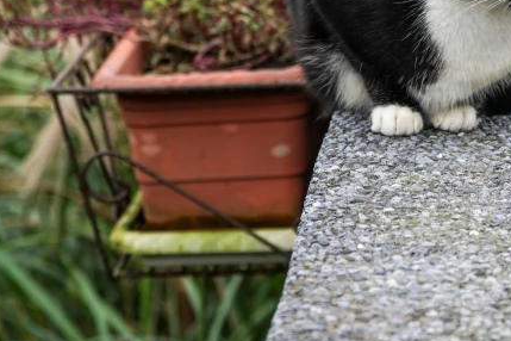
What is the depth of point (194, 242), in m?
2.256
